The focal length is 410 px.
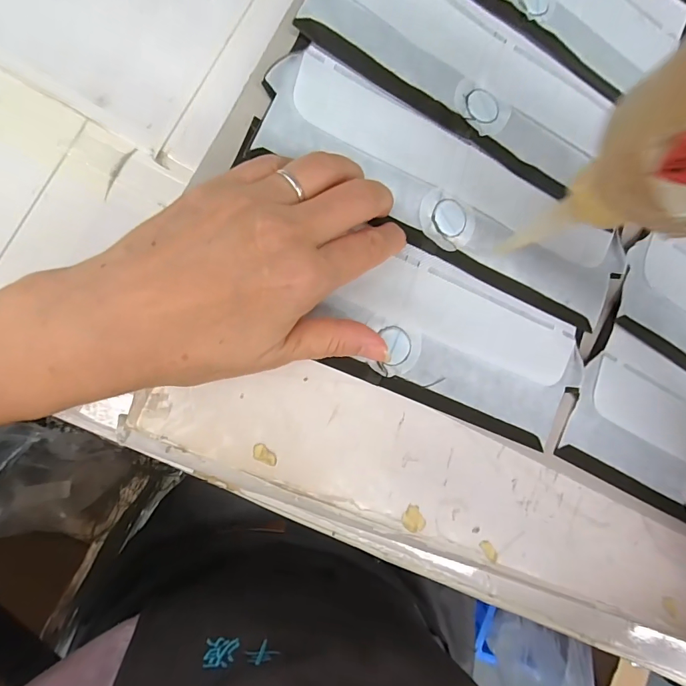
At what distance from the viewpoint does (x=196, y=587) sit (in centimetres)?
29.7

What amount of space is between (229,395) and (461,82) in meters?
0.227

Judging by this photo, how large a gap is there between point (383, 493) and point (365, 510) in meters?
0.014

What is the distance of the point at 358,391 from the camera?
23.1cm

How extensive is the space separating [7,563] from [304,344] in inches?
20.15

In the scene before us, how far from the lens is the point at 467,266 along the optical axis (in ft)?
0.807

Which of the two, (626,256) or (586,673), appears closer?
(626,256)

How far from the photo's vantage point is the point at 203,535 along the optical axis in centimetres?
38.1

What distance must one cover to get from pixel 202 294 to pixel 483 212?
175 millimetres

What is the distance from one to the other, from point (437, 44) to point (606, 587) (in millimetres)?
352

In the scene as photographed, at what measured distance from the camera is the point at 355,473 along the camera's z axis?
22.9cm

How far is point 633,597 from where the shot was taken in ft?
0.864

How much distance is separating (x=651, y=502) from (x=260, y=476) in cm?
25.3

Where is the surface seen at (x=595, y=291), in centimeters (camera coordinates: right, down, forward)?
(16.3, -3.3, 26.6)

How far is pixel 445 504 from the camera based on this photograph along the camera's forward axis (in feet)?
0.790

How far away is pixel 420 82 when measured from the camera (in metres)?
0.239

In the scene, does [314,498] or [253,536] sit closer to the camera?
[314,498]

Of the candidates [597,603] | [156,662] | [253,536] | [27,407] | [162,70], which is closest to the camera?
[27,407]

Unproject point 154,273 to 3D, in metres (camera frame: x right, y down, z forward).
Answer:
(-0.072, -0.027, 0.158)

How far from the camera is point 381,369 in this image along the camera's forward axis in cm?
23.3

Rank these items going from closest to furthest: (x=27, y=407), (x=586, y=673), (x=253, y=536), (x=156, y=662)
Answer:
(x=27, y=407)
(x=156, y=662)
(x=253, y=536)
(x=586, y=673)

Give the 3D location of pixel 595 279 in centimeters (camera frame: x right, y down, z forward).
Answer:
(16.4, -4.1, 26.6)

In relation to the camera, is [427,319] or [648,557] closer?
[427,319]
